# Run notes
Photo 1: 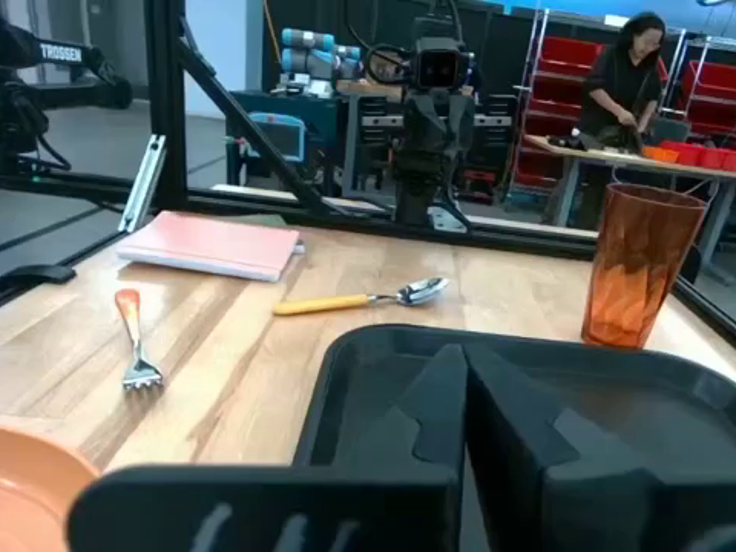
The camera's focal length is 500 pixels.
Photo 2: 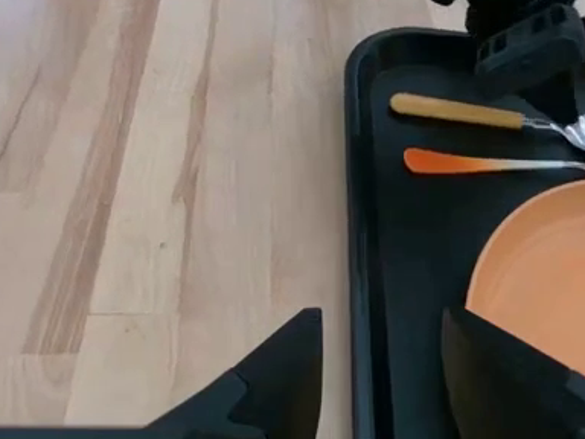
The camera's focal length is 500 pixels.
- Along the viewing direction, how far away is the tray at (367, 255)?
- approx. 283 millimeters
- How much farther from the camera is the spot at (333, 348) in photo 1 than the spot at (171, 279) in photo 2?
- 121 millimeters
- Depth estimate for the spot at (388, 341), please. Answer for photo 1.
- approx. 432 millimeters
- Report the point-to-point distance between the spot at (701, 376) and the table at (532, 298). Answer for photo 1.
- approx. 203 millimeters
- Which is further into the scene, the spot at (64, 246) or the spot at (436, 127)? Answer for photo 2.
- the spot at (436, 127)
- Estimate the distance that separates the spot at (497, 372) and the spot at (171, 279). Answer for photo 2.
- approx. 222 millimeters
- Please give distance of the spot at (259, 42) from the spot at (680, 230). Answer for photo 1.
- approx. 4740 millimeters
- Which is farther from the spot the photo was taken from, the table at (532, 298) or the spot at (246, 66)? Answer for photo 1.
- the spot at (246, 66)
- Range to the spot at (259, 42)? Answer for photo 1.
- approx. 4516 millimeters
